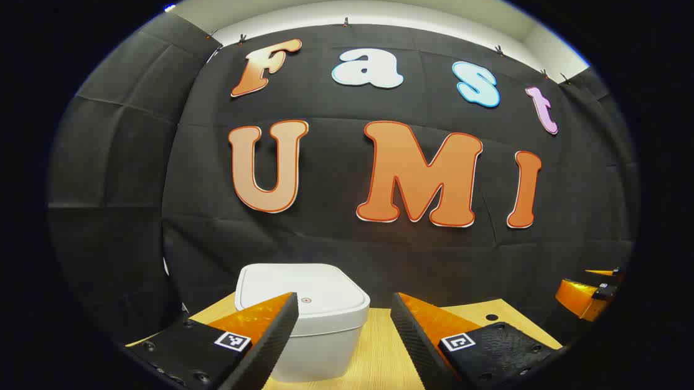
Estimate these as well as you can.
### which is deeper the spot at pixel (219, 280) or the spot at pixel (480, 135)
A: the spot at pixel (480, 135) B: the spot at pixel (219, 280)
B

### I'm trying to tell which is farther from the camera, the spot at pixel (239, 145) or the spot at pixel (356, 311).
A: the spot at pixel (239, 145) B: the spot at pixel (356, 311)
A

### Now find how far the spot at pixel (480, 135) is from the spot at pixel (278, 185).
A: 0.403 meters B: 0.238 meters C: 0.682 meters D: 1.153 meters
C

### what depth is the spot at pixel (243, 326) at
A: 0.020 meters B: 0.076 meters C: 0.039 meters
B

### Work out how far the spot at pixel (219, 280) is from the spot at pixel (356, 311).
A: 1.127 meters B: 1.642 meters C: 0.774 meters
C

